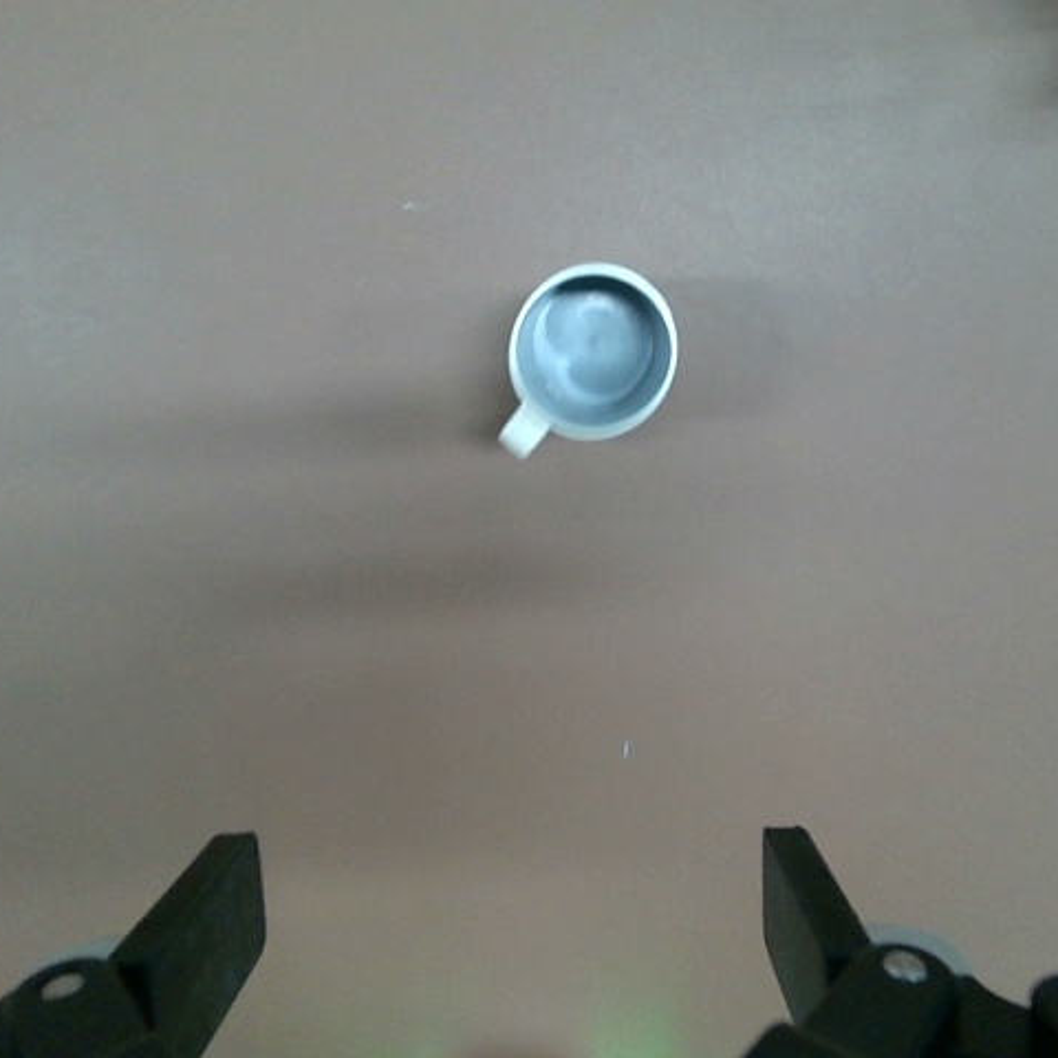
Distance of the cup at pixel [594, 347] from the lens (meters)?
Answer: 0.499
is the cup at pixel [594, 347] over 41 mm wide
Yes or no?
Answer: yes
